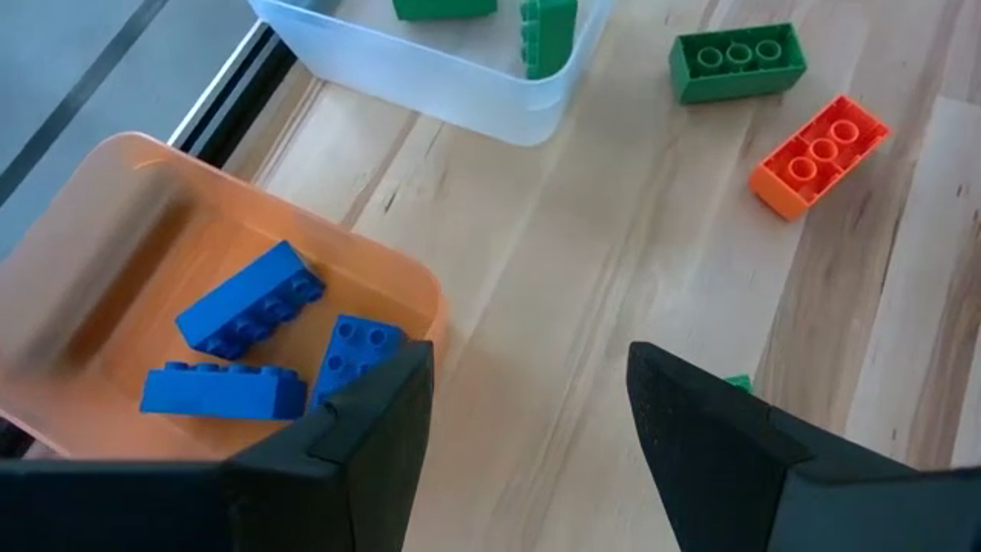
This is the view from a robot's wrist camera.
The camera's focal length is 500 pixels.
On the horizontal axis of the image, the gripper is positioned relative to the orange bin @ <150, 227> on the right.
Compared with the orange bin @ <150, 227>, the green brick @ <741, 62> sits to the right in the photo.
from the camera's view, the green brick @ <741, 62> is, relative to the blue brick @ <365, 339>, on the right.
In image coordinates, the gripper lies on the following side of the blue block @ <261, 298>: right.
